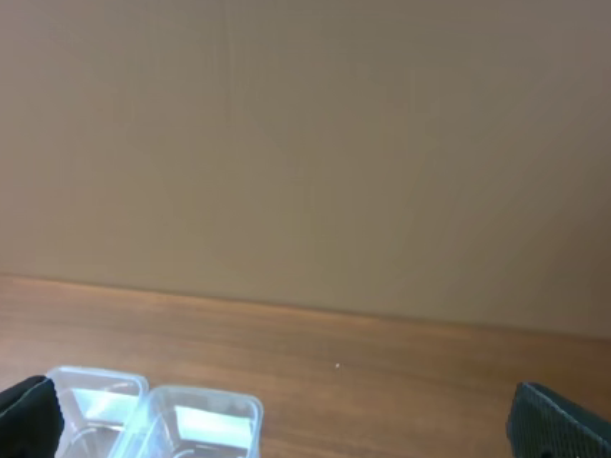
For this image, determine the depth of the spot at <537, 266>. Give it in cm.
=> 62.2 centimetres.
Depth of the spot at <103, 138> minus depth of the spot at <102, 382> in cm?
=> 9.9 centimetres.
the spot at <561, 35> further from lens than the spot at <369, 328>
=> No.
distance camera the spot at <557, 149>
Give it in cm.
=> 52.8 centimetres.
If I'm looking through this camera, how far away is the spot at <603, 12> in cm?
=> 44.6 centimetres.
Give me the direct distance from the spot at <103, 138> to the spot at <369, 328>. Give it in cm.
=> 47.0 centimetres.
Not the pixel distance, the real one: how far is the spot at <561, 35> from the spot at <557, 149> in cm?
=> 12.4 centimetres.
